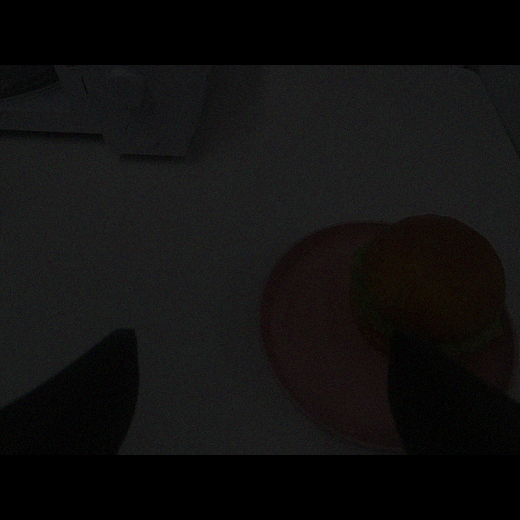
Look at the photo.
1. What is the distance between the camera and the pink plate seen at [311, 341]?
About 37.5 centimetres.
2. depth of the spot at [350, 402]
About 34.4 centimetres.
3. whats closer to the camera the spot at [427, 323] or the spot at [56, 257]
The spot at [427, 323].
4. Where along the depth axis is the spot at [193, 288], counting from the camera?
About 41.8 centimetres.
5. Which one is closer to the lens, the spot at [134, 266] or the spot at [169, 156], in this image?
The spot at [134, 266].
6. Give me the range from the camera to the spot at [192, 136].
About 53.4 centimetres.
